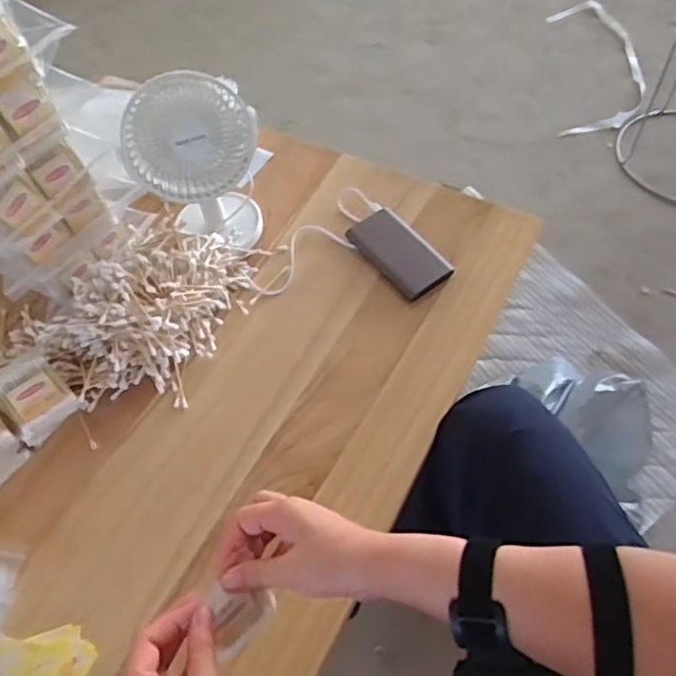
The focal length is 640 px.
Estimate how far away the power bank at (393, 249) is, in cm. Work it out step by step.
Endpoints: (363, 218), (434, 288)
Physical size: about 12.5 cm
Size in pixels = sqrt((434 - 363)^2 + (288 - 218)^2) = 100 px
Depth = focal length * physical size / size in pixels = 640 * 12.5 / 100 = 80.0 cm
